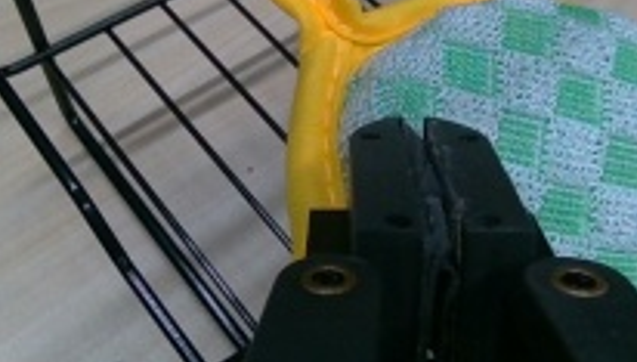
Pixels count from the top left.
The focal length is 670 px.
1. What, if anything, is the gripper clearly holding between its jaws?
Nothing can be seen held between its jaws.
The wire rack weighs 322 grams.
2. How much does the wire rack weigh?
The wire rack weighs 322 grams.
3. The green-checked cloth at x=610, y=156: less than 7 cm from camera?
nope
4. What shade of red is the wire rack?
It isn't red; it's black.
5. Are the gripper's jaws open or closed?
Closed, or very nearly so.
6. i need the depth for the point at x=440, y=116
The range from the camera to the point at x=440, y=116 is 12 cm.
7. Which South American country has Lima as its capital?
Lima is the capital of Peru.
